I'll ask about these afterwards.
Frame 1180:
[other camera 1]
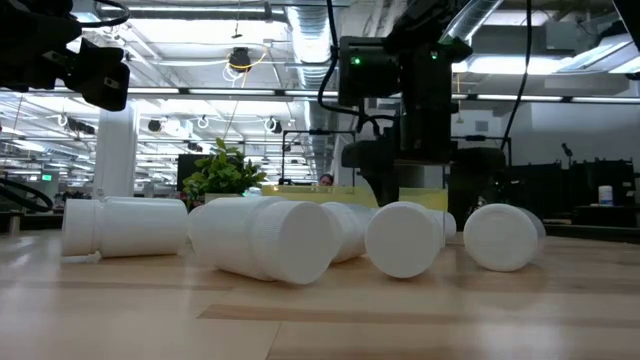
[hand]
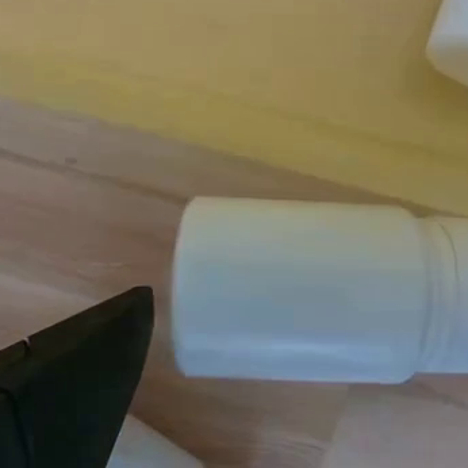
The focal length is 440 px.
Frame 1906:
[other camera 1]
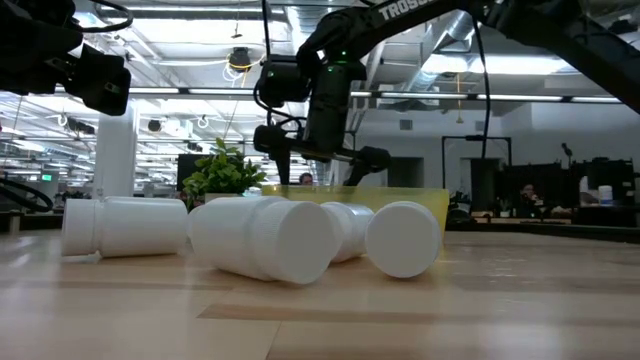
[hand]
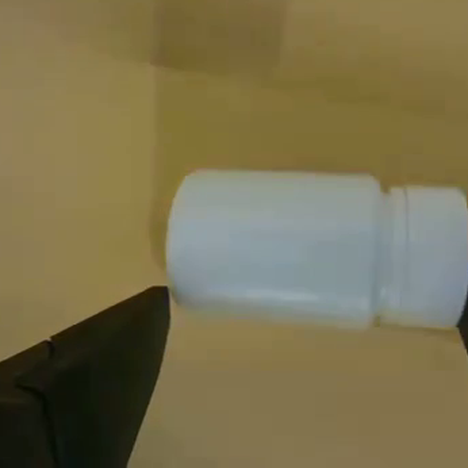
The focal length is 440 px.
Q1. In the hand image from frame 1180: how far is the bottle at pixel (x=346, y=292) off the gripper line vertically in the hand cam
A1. 1.5 centimeters up

